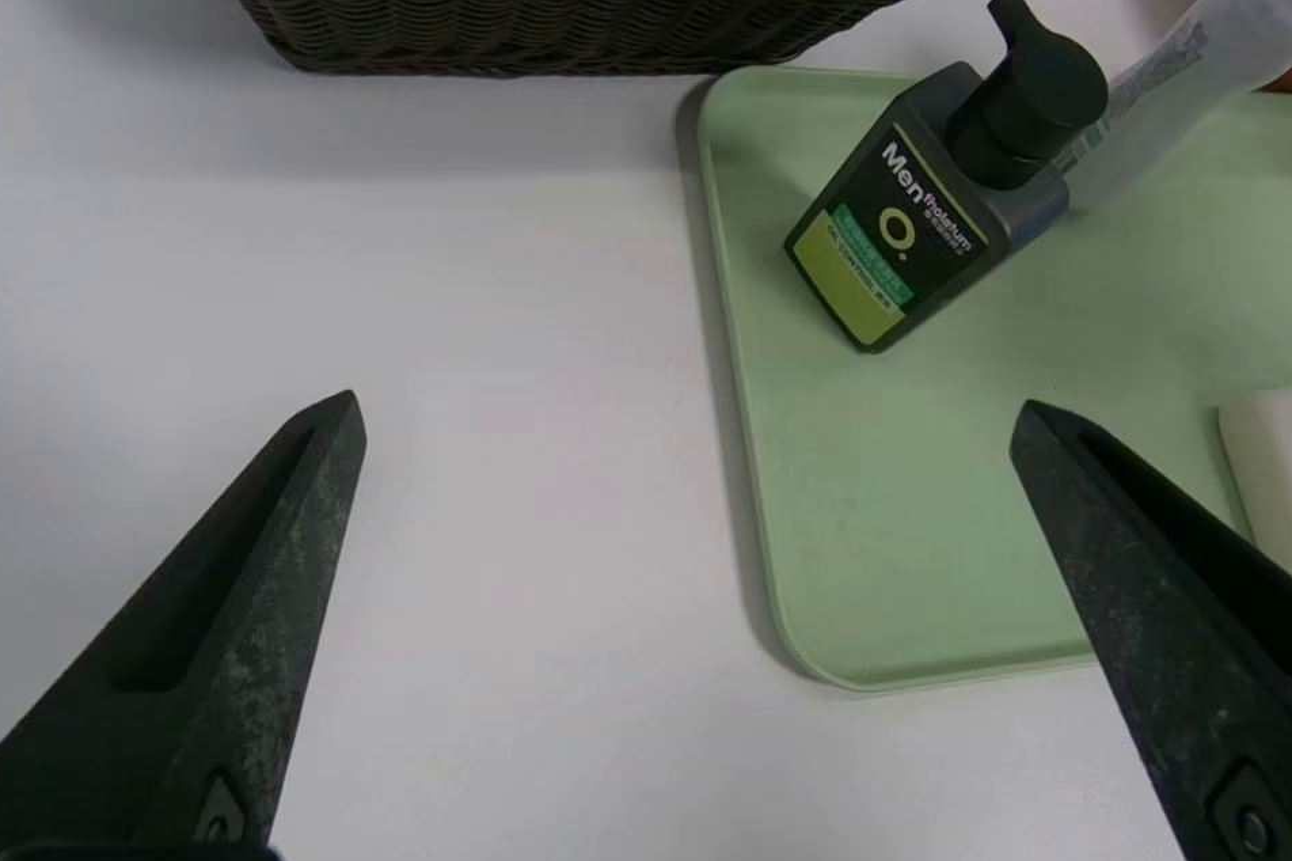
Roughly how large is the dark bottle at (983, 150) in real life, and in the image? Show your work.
True size ≈ 13.4 cm
Endpoints: (828, 310), (1083, 48)
Apparent size = sqrt((1083 - 828)^2 + (310 - 48)^2) = 366 px
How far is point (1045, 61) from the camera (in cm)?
24.8
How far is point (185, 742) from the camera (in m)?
0.067
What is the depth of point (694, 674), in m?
0.315
